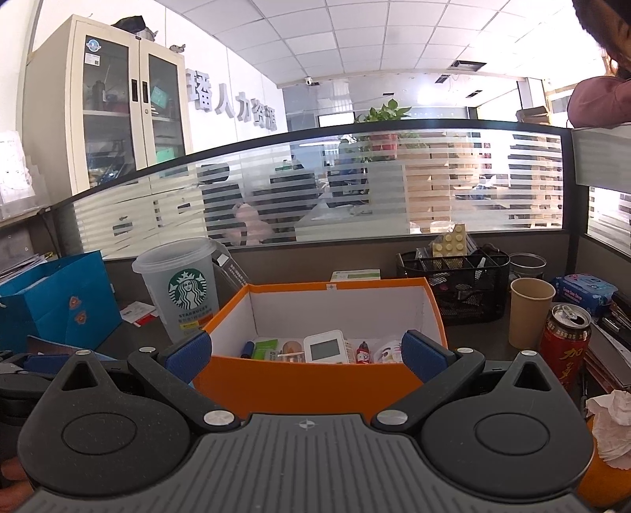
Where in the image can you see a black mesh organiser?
[454,284]

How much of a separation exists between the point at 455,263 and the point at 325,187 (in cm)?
27.8

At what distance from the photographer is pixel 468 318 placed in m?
0.442

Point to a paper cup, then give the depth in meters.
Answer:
[531,316], 0.319 meters

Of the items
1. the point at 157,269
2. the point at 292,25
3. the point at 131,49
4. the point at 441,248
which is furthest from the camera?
the point at 292,25

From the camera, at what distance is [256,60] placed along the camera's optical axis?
3124mm

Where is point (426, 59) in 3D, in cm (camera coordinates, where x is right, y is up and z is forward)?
(182.9, 301.1, 334.8)

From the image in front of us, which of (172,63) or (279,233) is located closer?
(279,233)

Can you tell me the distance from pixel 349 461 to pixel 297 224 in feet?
1.785

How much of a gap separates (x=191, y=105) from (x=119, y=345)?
82.08 inches

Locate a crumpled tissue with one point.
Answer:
(611,426)

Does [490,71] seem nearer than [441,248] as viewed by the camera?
No

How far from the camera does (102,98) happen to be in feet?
2.607

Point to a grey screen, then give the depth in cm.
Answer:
[326,348], 36.8 cm

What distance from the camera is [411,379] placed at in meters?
0.232

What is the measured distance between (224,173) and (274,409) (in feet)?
1.513

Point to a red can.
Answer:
(566, 343)

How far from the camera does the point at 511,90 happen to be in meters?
3.547

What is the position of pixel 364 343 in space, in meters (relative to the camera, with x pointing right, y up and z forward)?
(0.091, -0.122, 0.426)

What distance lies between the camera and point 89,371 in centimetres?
6.6

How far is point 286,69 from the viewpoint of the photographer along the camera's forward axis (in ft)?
11.835

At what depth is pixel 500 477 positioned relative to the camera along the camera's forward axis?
3.3 centimetres
